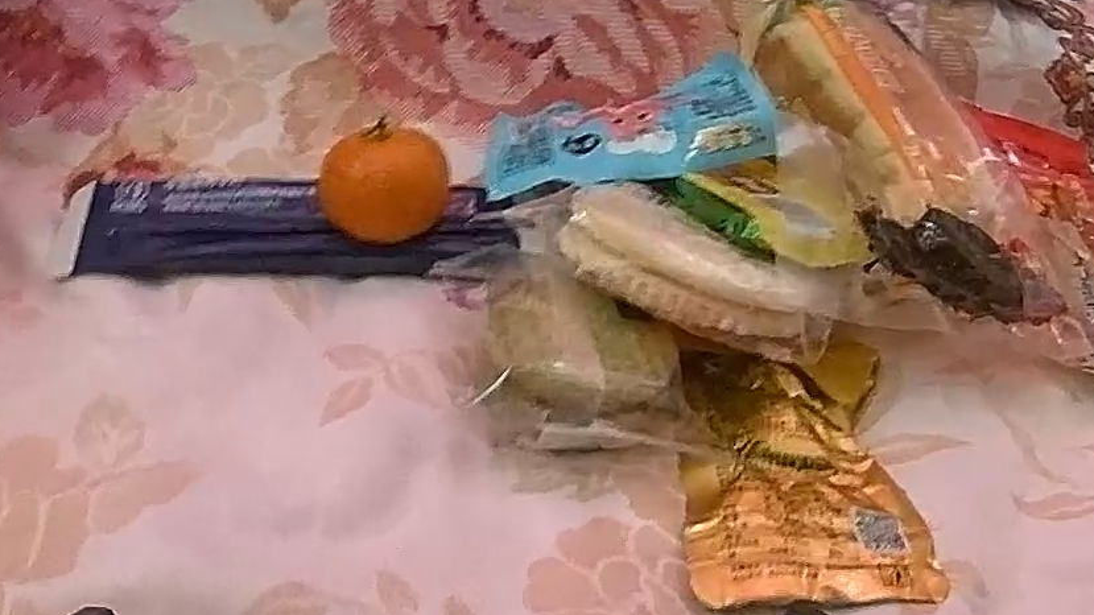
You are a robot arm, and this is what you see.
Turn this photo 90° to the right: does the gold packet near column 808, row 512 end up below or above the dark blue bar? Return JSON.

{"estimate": "below"}

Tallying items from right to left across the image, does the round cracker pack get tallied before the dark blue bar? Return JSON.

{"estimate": "yes"}

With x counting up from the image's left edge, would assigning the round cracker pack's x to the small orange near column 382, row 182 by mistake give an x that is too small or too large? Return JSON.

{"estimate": "too large"}

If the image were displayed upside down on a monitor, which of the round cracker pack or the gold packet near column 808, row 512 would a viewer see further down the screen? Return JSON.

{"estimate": "the round cracker pack"}

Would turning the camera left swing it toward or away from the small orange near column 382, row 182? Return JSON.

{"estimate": "toward"}

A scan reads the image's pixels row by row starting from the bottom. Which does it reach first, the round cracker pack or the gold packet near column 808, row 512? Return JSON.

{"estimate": "the gold packet"}

